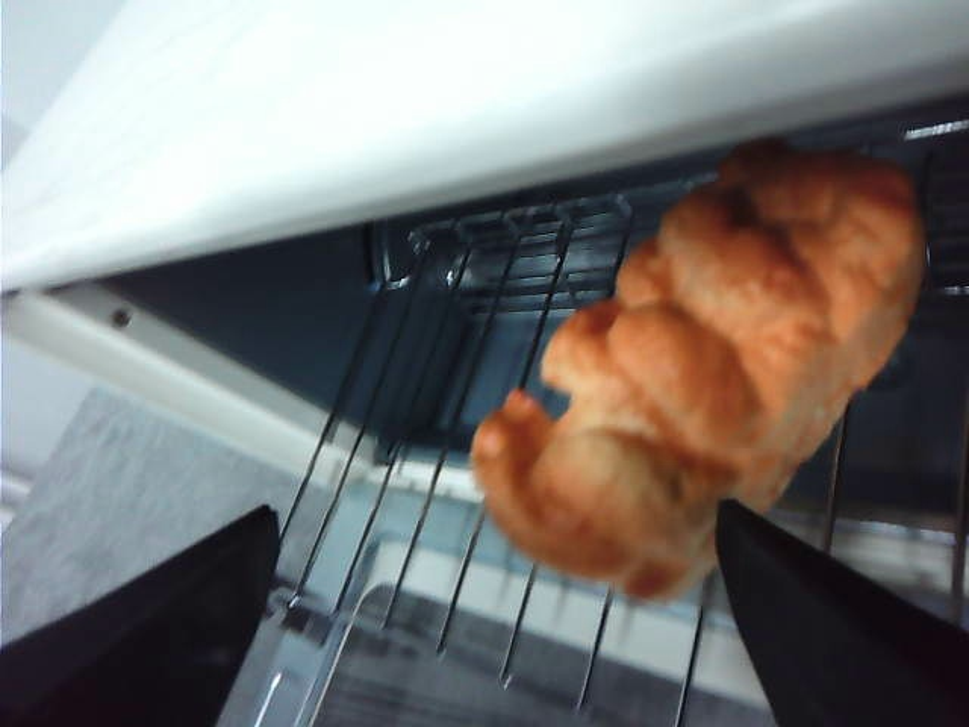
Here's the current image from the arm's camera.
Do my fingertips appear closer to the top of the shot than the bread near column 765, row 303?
no

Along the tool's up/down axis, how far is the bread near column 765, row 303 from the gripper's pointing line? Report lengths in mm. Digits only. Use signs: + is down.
-37

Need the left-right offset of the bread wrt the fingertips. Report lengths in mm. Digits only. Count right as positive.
48

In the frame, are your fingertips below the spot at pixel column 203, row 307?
yes

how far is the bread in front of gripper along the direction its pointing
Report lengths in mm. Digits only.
15

